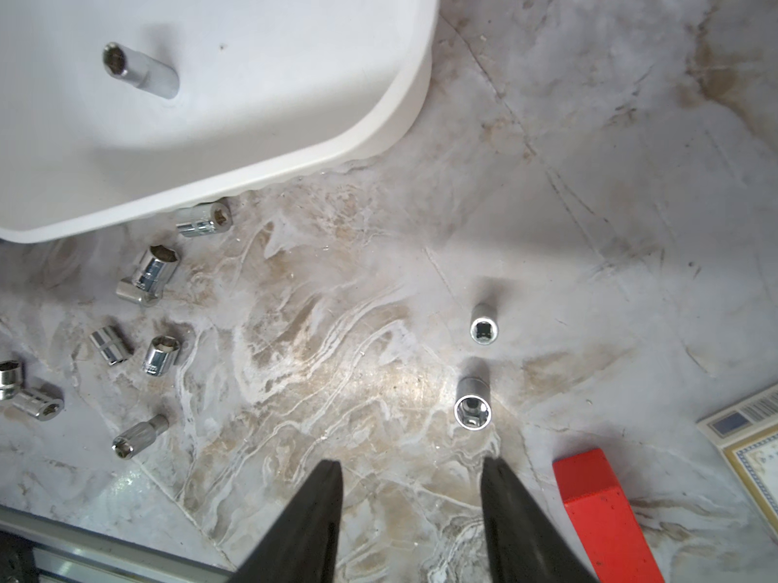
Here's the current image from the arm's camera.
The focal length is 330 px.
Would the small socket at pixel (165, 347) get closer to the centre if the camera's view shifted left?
yes
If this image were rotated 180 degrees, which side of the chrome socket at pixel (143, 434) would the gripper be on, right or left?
left
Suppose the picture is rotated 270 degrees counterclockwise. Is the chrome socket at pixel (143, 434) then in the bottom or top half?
top
